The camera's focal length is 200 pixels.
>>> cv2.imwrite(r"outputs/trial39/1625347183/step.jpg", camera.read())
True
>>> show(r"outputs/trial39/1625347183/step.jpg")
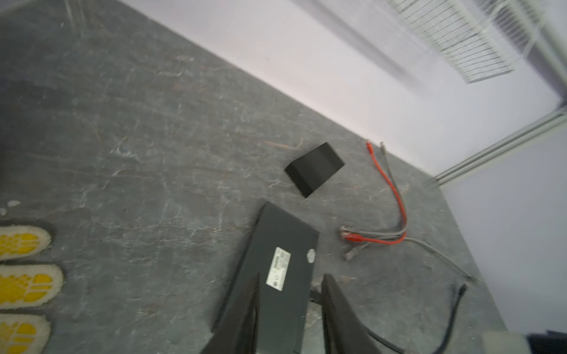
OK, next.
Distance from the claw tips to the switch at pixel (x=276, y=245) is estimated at 186 mm.
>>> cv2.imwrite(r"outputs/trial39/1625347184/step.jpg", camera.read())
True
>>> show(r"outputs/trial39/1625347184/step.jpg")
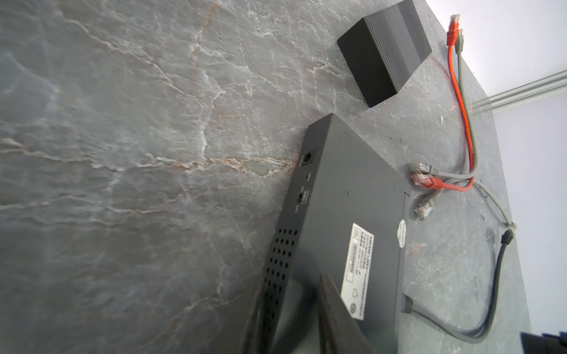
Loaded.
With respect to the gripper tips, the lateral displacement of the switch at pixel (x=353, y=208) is 40 mm right.
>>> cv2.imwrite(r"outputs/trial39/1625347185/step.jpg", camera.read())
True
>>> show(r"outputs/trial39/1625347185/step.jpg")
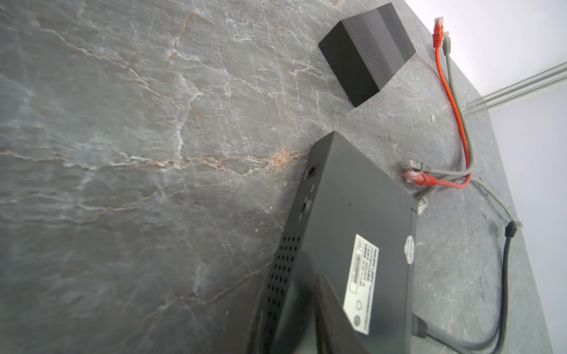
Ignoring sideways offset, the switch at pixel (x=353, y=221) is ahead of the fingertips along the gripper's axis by 32 mm.
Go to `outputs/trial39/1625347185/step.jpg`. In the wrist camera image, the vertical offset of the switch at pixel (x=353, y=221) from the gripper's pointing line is 12 mm up.
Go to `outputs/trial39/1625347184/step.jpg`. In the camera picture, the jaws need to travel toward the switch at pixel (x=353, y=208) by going up.
